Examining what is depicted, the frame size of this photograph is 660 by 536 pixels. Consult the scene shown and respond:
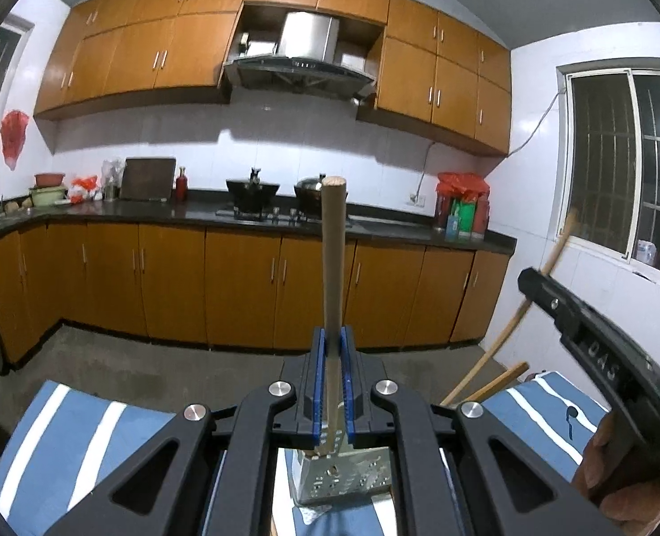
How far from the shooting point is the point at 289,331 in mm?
1494

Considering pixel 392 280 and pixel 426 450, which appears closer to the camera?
pixel 426 450

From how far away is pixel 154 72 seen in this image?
104.5 centimetres

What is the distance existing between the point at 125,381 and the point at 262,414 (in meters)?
1.48

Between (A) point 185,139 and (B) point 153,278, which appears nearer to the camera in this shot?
(B) point 153,278

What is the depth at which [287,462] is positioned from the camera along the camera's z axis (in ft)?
1.01

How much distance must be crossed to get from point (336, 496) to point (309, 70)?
163.9cm

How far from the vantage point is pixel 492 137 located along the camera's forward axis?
158.7 centimetres

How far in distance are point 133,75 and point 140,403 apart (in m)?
1.79

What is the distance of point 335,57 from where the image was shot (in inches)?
61.26

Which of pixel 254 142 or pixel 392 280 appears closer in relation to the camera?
pixel 392 280

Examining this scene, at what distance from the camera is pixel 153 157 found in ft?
4.90

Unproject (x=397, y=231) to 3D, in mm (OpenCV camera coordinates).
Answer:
(405, -221, 1616)

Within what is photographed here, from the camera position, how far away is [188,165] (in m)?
1.60

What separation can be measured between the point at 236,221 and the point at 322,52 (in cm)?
114.0

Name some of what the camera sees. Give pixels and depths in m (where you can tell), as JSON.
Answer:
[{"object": "perforated utensil holder", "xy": [342, 474], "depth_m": 0.223}, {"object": "striped worktop", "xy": [88, 422]}, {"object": "wooden stick", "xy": [334, 260]}]

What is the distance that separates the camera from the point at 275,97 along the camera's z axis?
1584 mm

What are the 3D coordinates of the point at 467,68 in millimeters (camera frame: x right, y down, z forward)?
(970, -1408, 1385)
